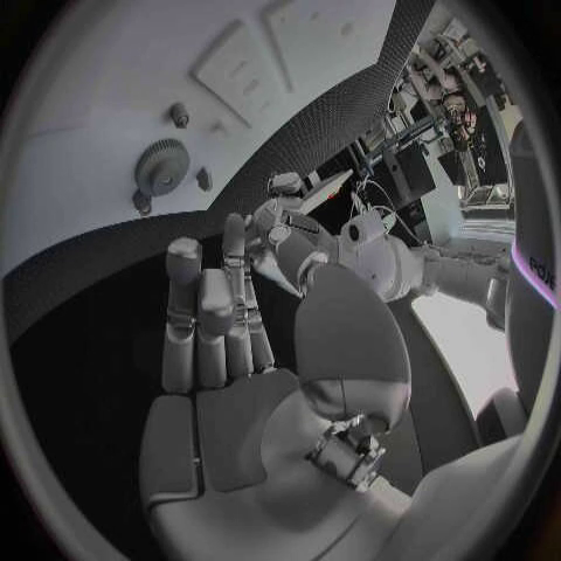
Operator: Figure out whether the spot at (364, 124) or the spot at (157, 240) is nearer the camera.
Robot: the spot at (157, 240)
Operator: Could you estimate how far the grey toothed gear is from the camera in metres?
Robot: 0.112 meters
